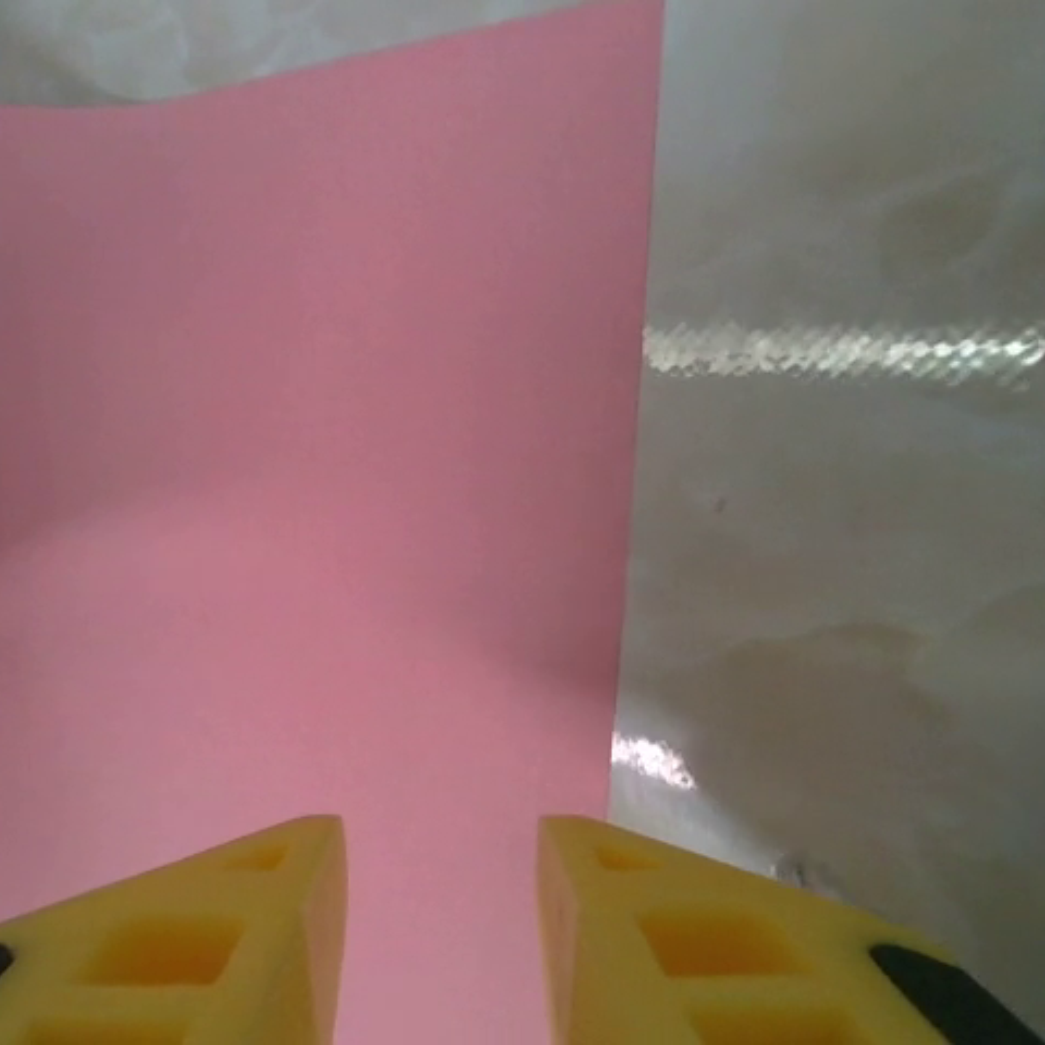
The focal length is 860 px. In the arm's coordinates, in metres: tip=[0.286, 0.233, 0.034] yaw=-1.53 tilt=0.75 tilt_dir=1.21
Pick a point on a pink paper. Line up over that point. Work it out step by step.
Pink paper: at (188, 434)
Going straight down, the gripper lands at: (555, 781)
Gap right in the image ≈ -0.062 m
Gap up in the image ≈ 0.043 m
Image right, in the arm's axes = (cos(yaw), sin(yaw)) = (cos(-1.53), sin(-1.53)) = (0.041, -0.999)
Image up, in the arm's axes = (-sin(yaw), cos(yaw)) = (0.999, 0.041)
Move = gap right × image right + gap up × image up = -0.062 × (0.041, -0.999) + 0.043 × (0.999, 0.041) = (0.040, 0.064) m
Goal = tip + move = (0.286, 0.233) + (0.040, 0.064) = (0.326, 0.297) m
Distance to move = √(0.040² + 0.064²) = 0.075 m
Lined up to begin with (within 0.02 m)? 0.075 ≥ 0.02, so no
